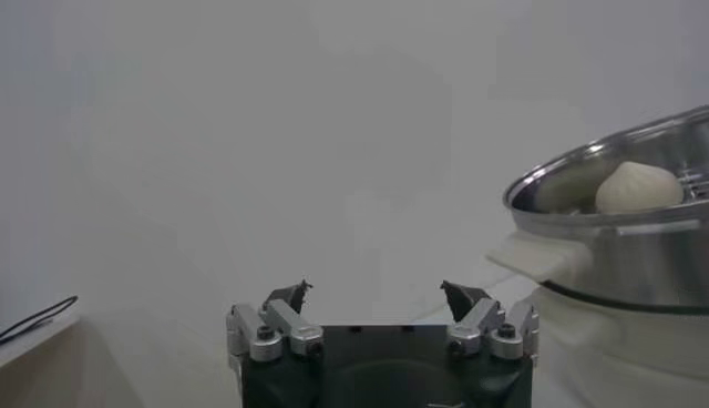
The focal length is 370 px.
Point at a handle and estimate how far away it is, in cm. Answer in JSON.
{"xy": [545, 258], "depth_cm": 26.8}
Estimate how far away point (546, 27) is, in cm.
61.4
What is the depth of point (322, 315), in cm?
66.5
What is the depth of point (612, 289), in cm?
25.1
